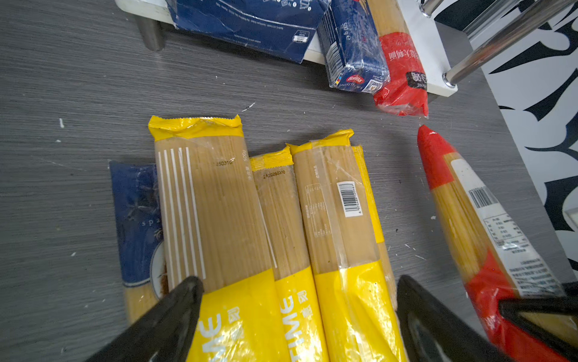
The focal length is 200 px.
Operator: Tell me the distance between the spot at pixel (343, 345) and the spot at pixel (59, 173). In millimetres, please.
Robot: 298 mm.
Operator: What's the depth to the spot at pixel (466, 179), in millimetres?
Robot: 255 mm.
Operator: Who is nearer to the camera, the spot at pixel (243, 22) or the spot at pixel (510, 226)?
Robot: The spot at pixel (243, 22).
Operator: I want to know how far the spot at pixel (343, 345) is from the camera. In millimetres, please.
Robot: 183 mm.
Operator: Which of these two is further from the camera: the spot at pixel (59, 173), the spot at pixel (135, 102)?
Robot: The spot at pixel (135, 102).
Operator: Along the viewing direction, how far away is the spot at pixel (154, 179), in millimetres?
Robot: 190 mm.
